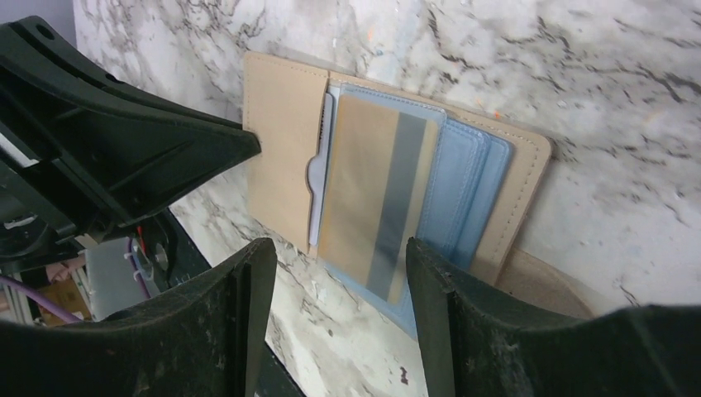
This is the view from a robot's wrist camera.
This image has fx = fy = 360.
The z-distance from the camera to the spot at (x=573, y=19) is 103 mm.
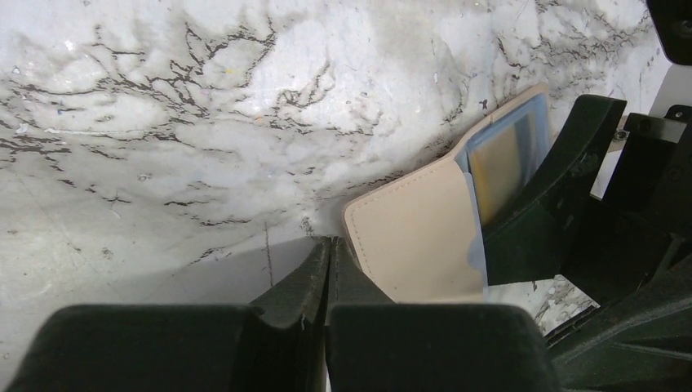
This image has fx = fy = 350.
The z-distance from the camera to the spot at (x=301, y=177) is 143 mm.
